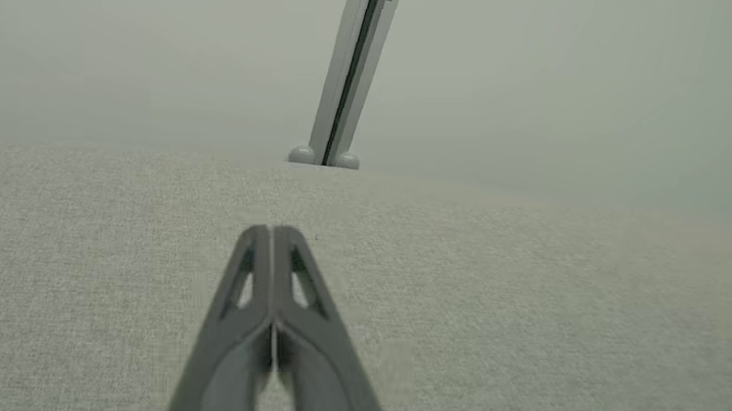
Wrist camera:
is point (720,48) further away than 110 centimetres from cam no
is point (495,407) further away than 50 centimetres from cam no
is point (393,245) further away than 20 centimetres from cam yes
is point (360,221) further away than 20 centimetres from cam yes
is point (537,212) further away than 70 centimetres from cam no
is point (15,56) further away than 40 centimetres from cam yes
